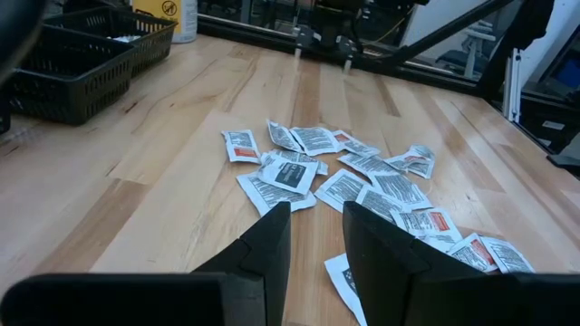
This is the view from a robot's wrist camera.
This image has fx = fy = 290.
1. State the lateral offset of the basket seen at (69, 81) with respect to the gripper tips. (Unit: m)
left by 0.193 m
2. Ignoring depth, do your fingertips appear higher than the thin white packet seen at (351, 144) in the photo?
no
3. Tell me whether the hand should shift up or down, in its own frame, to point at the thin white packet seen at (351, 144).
down
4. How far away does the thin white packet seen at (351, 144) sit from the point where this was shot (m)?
0.348 m
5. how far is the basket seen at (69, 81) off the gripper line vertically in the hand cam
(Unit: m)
up by 0.039 m
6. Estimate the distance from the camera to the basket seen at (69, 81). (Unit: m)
0.237 m
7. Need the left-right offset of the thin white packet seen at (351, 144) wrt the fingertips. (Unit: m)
right by 0.059 m
